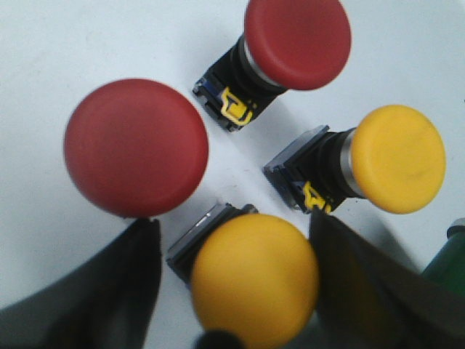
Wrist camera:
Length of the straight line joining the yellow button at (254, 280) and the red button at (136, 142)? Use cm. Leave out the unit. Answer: 5.1
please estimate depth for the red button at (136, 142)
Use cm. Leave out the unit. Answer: 9.6
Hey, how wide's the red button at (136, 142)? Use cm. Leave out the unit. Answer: 3.8
